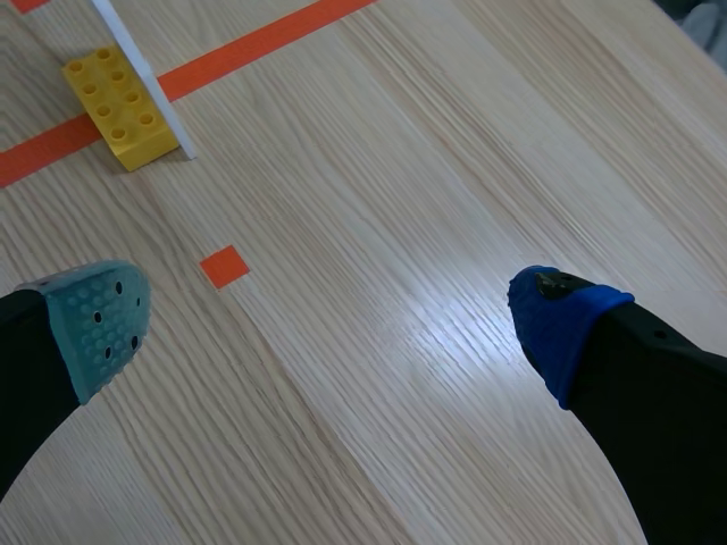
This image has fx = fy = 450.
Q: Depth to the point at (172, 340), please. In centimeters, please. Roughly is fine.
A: 23 centimeters.
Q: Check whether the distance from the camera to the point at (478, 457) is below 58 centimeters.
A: Yes.
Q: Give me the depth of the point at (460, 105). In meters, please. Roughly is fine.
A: 0.30 meters.
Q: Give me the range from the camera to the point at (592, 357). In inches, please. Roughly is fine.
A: 3 inches.
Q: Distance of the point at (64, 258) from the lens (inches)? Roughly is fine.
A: 9 inches.
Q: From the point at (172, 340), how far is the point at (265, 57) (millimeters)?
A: 186 millimeters.
